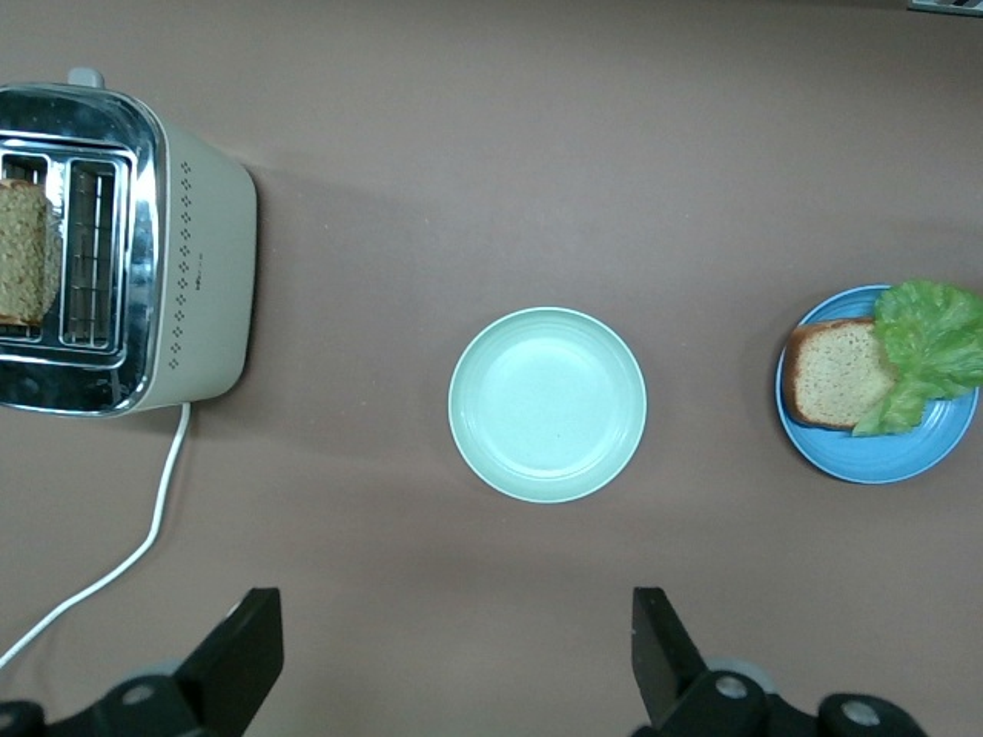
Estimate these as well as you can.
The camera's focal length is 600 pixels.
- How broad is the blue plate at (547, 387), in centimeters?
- I'd estimate 19.9 centimeters.
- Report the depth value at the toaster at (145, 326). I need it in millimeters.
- The camera is 451 millimeters from the toaster at (145, 326).
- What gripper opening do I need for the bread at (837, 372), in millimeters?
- It measures about 111 millimeters.
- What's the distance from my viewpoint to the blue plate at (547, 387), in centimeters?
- 61.9 centimeters, roughly.
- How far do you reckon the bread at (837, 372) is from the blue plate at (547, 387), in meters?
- My estimate is 0.285 meters.
